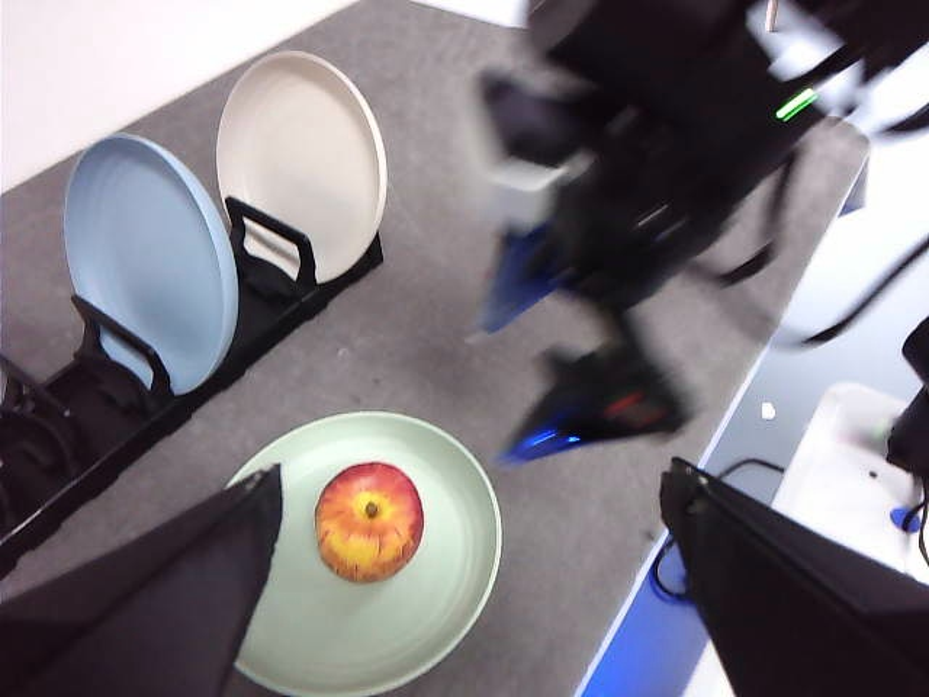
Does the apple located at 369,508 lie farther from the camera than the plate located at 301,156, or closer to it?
Closer.
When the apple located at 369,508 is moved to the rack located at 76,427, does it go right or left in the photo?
Left.
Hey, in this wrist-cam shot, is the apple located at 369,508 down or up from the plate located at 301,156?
Down.
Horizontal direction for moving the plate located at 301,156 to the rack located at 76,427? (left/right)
Left.
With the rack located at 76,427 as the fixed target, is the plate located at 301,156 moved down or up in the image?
Down.
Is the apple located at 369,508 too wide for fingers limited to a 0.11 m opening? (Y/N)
N.
